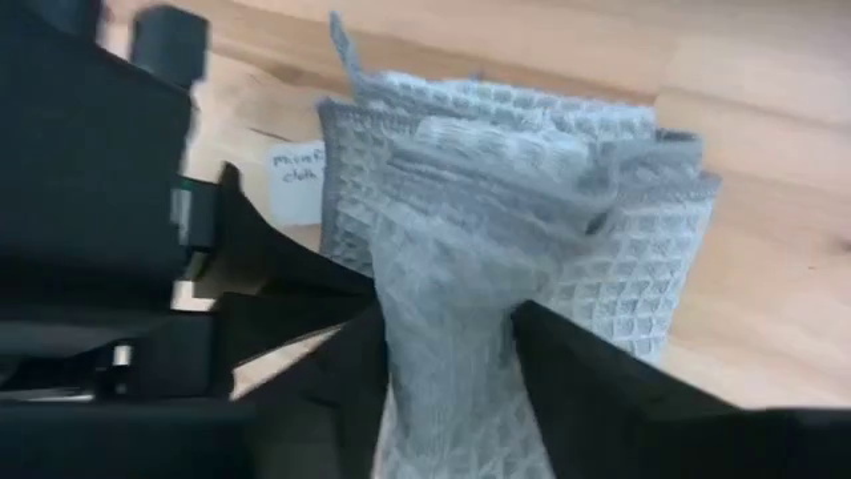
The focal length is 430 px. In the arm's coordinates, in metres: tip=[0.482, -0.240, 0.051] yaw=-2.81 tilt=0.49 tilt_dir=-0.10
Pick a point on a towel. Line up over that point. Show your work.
Towel: at (466, 268)
Going straight down, the gripper lands at: (467, 315)
Offset right in the image: about 0.002 m
Offset up in the image: about 0.014 m
Image right, in the arm's axes = (cos(yaw), sin(yaw)) = (cos(-2.81), sin(-2.81)) = (-0.946, -0.326)
Image up, in the arm's axes = (-sin(yaw), cos(yaw)) = (0.326, -0.946)
Move = offset right * image right + offset up * image up = 0.002 * (-0.946, -0.326) + 0.014 * (0.326, -0.946) = (0.003, -0.014) m
New position = tip + move = (0.482, -0.240) + (0.003, -0.014) = (0.485, -0.254) m
Distance to move = sqrt(0.003^2 + (-0.014)^2) = 0.014 m
Lined up before the move (within 0.02 m)? 0.014 < 0.02, so yes
